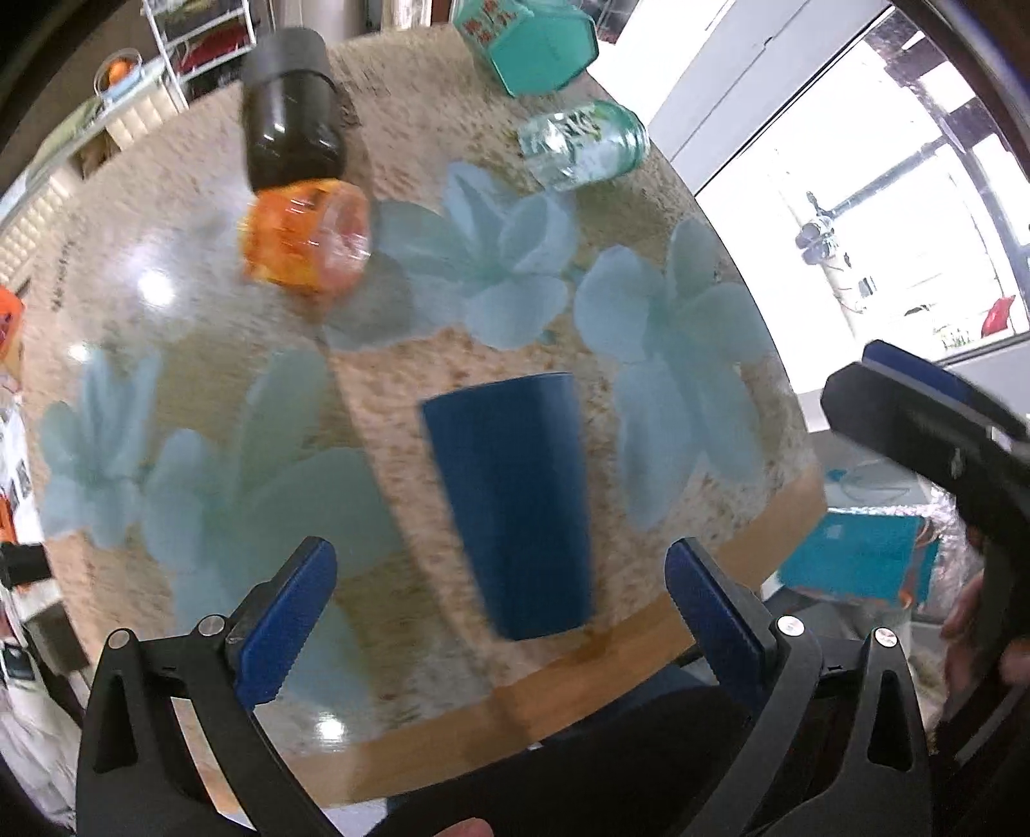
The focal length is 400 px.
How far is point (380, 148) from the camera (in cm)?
23.3
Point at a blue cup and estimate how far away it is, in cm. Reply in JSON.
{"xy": [506, 440], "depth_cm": 16.1}
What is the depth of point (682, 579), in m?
0.100
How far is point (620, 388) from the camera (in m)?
0.244
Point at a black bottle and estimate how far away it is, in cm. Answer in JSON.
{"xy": [298, 152], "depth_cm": 16.5}
